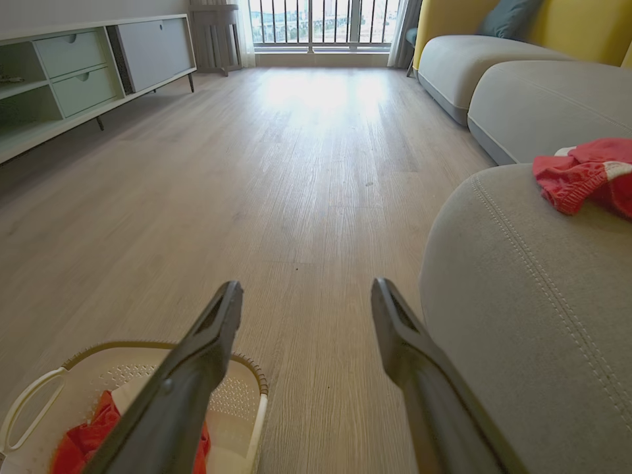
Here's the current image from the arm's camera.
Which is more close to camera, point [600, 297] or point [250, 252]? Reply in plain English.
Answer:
Point [600, 297] is closest.
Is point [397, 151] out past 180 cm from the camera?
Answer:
no
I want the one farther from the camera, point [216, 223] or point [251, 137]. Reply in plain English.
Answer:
Looks like point [251, 137].
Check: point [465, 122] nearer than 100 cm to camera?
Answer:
no
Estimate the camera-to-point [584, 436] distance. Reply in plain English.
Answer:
It's roughly 22.1 cm from the lens.
